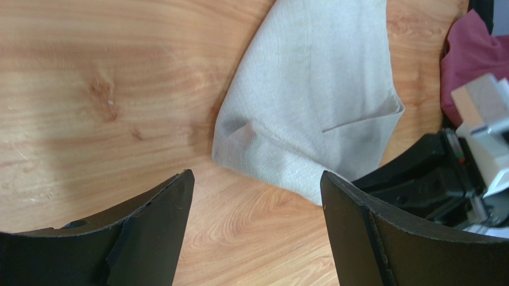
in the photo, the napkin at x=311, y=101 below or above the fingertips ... above
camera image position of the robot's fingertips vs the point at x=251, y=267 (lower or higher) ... higher
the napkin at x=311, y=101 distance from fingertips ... 0.147 m
